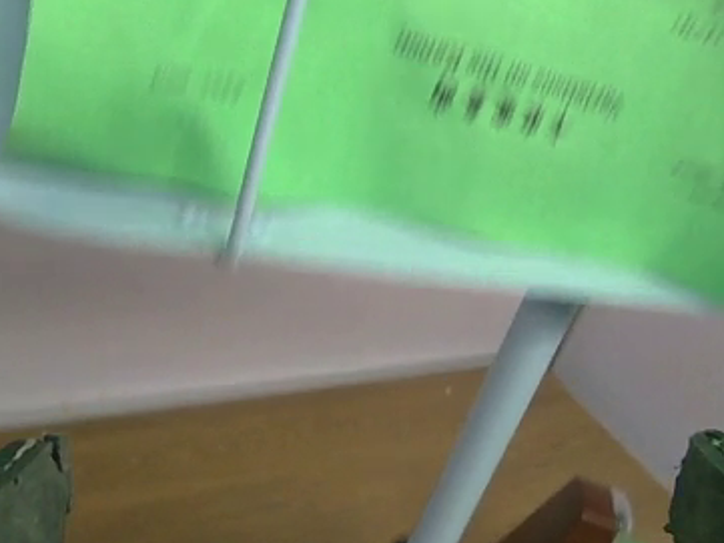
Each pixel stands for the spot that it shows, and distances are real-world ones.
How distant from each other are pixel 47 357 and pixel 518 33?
61.2cm

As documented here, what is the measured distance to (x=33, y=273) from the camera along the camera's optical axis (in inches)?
24.91

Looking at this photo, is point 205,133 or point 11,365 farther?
point 11,365

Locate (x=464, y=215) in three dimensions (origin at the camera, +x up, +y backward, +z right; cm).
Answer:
(1.3, -18.3, 2.4)

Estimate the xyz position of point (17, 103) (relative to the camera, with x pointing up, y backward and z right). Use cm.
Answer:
(3.0, -13.6, -6.1)

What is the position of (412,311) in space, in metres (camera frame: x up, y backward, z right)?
(-0.044, -0.904, 0.057)

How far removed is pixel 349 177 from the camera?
0.172m

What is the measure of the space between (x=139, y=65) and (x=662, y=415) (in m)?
0.928

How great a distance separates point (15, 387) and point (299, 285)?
0.898ft

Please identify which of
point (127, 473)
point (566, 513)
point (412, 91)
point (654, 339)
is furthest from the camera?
point (654, 339)

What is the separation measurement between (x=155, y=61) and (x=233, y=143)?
0.022 meters

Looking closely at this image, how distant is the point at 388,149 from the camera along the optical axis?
0.172 m

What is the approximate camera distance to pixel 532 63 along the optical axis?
0.174 m

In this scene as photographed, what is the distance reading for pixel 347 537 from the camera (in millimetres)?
693

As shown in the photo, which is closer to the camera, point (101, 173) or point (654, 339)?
point (101, 173)

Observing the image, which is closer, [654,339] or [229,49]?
[229,49]

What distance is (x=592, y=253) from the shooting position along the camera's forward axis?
19.6cm

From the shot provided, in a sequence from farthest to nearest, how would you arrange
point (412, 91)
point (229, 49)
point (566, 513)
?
point (566, 513) → point (412, 91) → point (229, 49)

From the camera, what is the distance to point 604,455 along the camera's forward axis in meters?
0.913

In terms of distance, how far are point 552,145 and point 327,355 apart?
705 millimetres

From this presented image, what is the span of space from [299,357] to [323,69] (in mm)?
708

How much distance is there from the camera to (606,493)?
0.528m

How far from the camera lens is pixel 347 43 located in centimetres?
15.9
